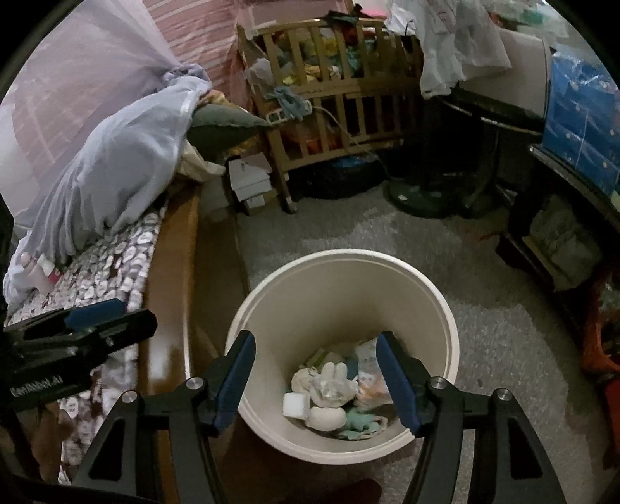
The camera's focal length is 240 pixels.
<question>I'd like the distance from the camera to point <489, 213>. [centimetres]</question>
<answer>Its depth is about 85.6 cm.</answer>
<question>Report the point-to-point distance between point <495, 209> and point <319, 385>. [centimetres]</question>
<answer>Around 112.7 cm, point to point.</answer>
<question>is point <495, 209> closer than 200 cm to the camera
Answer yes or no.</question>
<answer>Yes</answer>
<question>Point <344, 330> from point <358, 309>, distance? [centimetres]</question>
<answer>It's about 6.8 cm.</answer>
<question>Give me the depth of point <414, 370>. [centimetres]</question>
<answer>The depth is 8.2 cm.</answer>
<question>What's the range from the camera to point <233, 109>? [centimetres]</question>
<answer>Its depth is about 38.3 cm.</answer>
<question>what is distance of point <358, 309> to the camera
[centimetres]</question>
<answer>I'd say 39.4 cm.</answer>
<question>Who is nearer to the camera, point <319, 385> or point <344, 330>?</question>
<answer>Point <319, 385> is in front.</answer>
